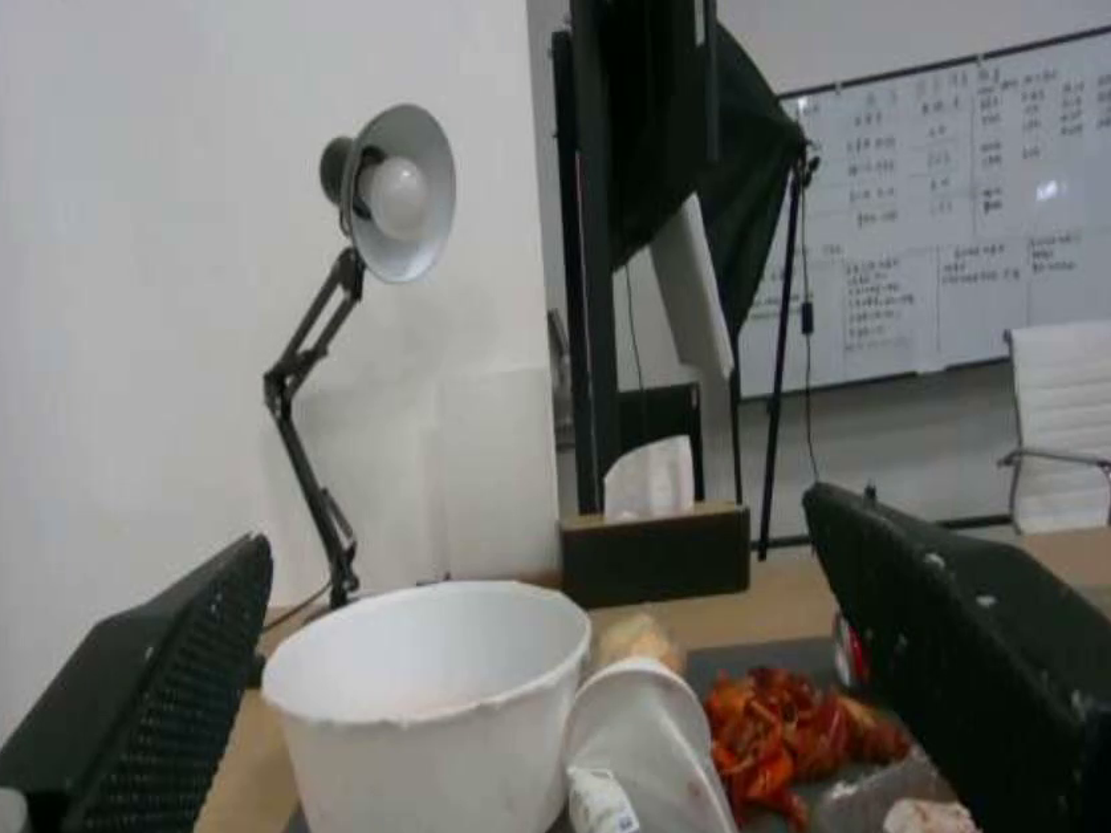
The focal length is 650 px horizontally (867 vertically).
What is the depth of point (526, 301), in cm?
85.6
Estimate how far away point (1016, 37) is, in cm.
242.4
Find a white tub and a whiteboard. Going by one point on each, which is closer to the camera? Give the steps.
White tub: pixel (477, 703), depth ≈ 35.1 cm
Whiteboard: pixel (964, 190), depth ≈ 245.7 cm
Compare the depths: 35.1 < 245.7
Closer to the camera: white tub
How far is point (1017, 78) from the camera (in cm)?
241.2
